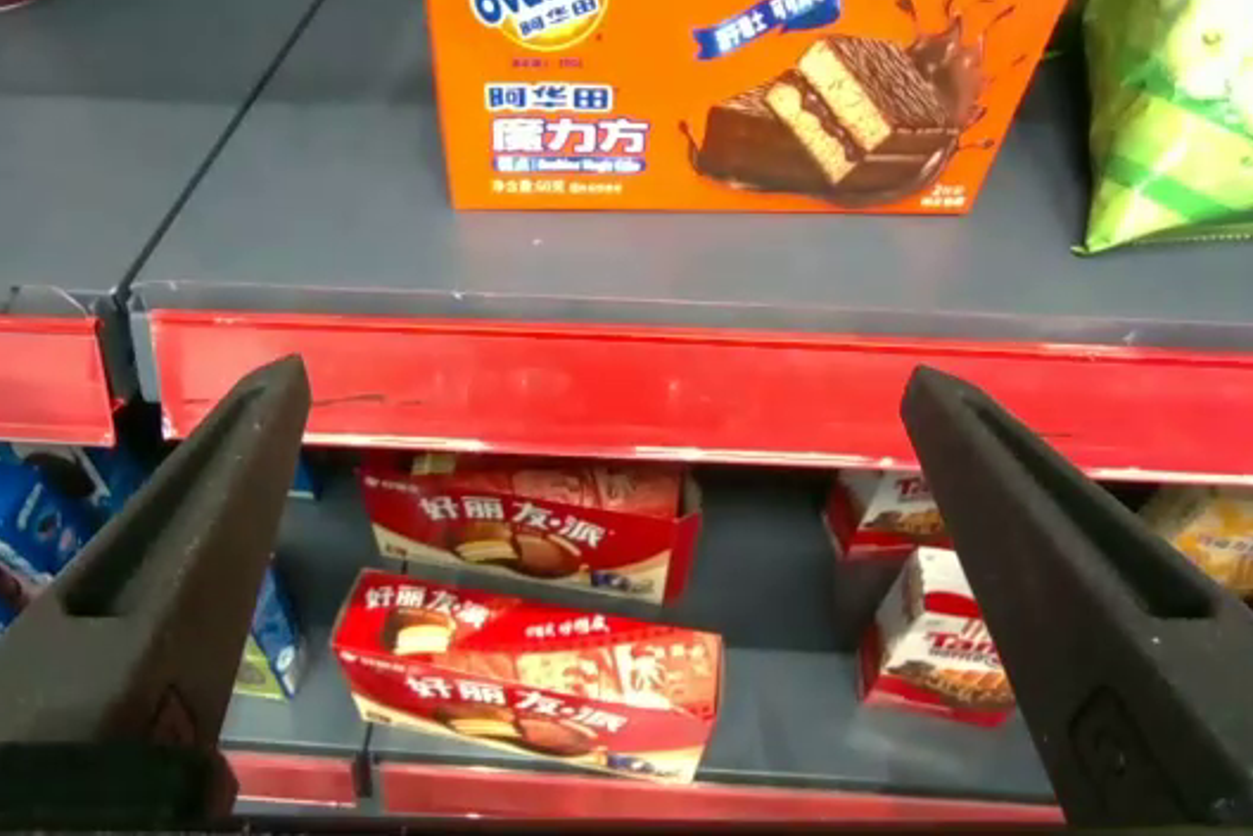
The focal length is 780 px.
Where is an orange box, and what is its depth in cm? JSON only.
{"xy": [646, 96], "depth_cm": 23.9}
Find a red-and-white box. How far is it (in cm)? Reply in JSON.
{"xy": [499, 670], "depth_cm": 48.4}
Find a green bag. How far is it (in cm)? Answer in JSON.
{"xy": [1201, 43], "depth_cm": 23.5}
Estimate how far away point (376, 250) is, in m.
0.255
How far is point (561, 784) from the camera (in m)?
0.543
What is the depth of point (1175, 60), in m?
0.239
